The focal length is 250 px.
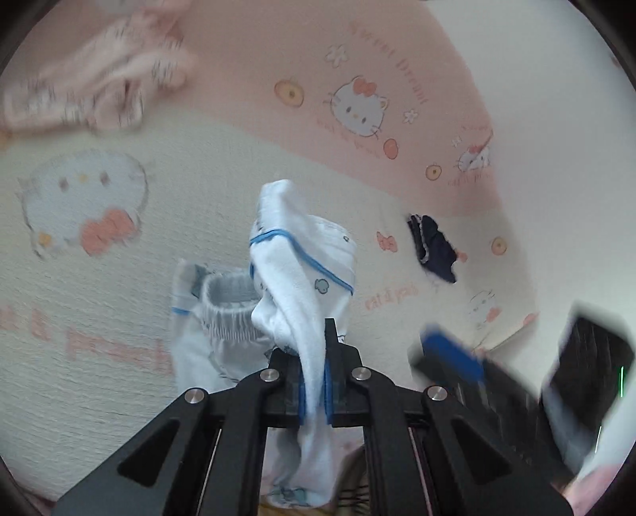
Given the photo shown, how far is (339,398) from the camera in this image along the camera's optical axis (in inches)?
2.95

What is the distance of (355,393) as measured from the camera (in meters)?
0.077

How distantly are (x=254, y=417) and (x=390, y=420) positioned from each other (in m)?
0.041

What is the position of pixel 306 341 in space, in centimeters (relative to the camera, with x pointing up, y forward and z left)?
(-3.1, 9.8, 0.4)

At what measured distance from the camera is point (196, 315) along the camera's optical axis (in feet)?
0.605

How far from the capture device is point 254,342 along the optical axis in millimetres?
164

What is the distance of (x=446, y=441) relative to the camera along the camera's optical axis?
0.159ft

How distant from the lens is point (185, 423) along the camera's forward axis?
55 mm

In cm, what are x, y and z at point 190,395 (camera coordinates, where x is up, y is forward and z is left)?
(-4.5, 6.8, 4.5)

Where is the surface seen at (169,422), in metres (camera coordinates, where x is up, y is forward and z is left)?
(-0.050, 0.055, 0.047)

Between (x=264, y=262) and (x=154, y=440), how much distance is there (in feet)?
0.286

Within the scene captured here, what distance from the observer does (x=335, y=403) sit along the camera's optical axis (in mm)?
73

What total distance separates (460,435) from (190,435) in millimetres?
83

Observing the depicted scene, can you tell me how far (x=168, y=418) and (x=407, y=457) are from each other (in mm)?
73

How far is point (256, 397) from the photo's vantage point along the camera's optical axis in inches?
2.78

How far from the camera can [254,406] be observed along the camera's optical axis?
6.6 cm
